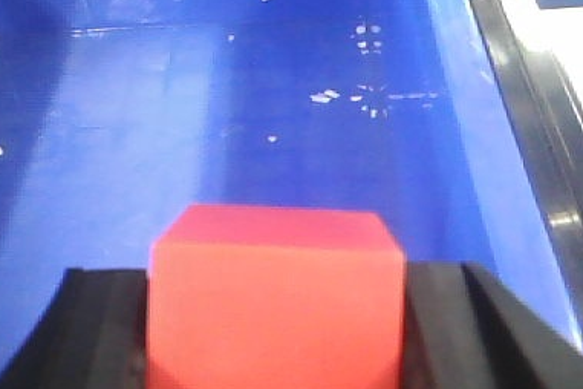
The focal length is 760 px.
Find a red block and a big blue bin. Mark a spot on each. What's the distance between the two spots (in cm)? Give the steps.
Red block: at (276, 305), depth ≈ 10.0 cm
Big blue bin: at (65, 31), depth ≈ 60.8 cm
Difference in the image plane ≈ 18.8 cm
Depth difference = 60.8 − 10.0 = 50.8 cm
Total distance = √(difference in the image plane² + depth difference²) = √(18.8² + 50.8²) = 54.2 cm
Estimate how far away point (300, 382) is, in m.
0.101
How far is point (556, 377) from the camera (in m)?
0.080
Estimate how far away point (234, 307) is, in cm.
10.0
